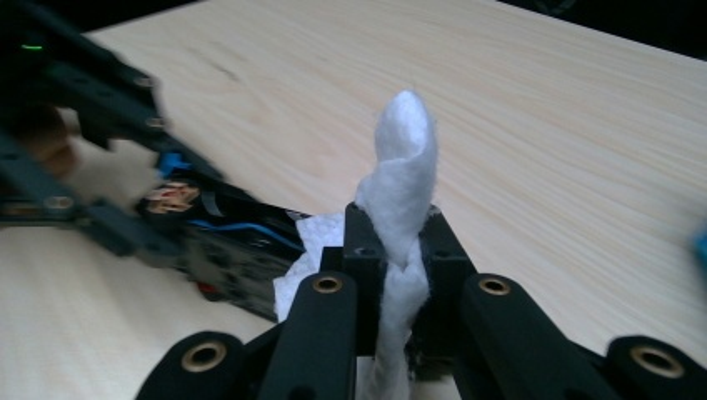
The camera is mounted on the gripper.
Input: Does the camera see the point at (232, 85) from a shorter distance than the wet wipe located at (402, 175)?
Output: no
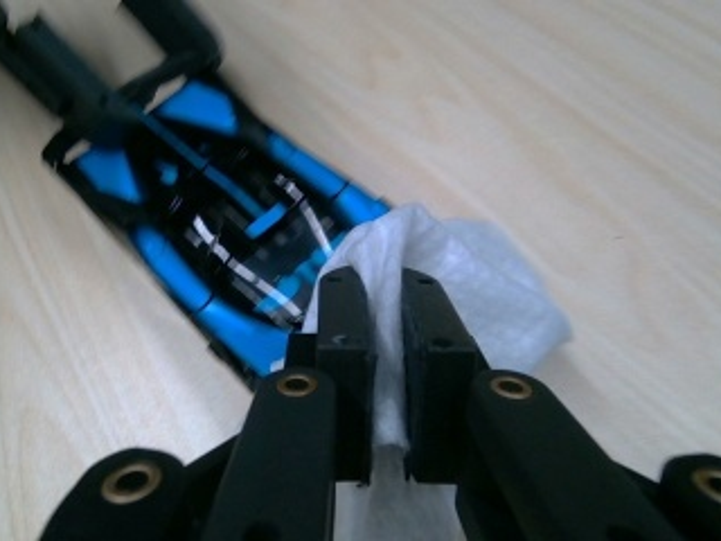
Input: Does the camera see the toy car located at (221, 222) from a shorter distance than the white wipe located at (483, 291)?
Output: no
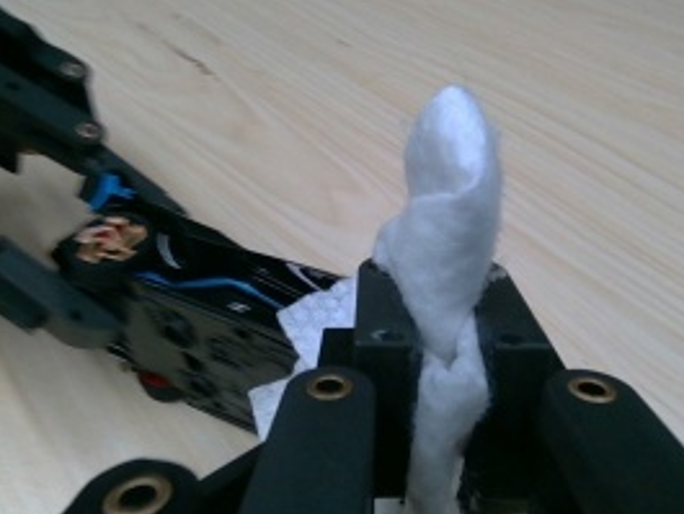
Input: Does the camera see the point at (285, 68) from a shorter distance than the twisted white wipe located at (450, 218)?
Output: no
